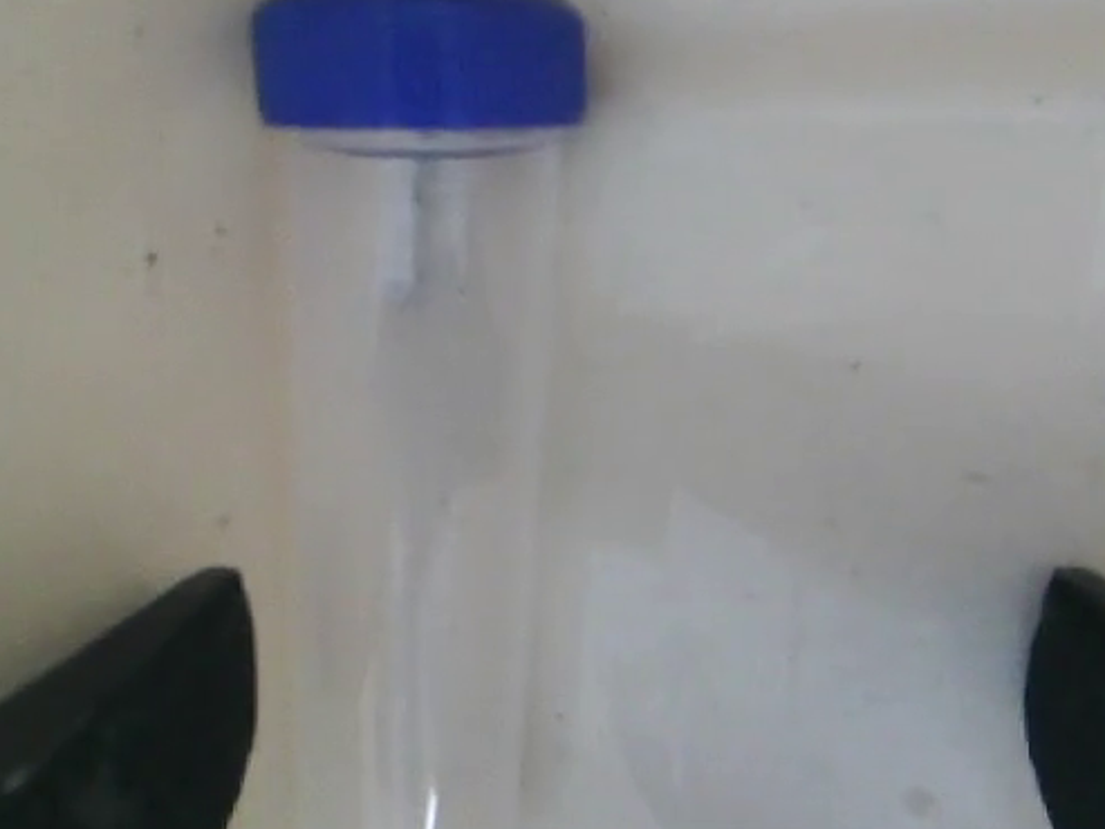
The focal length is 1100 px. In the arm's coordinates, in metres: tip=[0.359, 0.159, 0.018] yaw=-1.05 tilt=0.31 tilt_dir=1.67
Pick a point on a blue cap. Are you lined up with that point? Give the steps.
Blue cap: pixel (438, 59)
Spot straight below the gripper: (672, 611)
Offset right in the image ≈ -0.016 m
Offset up in the image ≈ 0.061 m
Image right, in the arm's axes = (cos(yaw), sin(yaw)) = (cos(-1.05), sin(-1.05)) = (0.498, -0.867)
Image up, in the arm's axes = (-sin(yaw), cos(yaw)) = (0.867, 0.498)
Move = offset right × image right + offset up × image up = -0.016 × (0.498, -0.867) + 0.061 × (0.867, 0.498) = (0.045, 0.044) m
Goal = tip + move = (0.359, 0.159) + (0.045, 0.044) = (0.404, 0.203) m
Distance to move = √(0.045² + 0.044²) = 0.063 m
Lined up (within 0.02 m)? 0.063 ≥ 0.02, so no
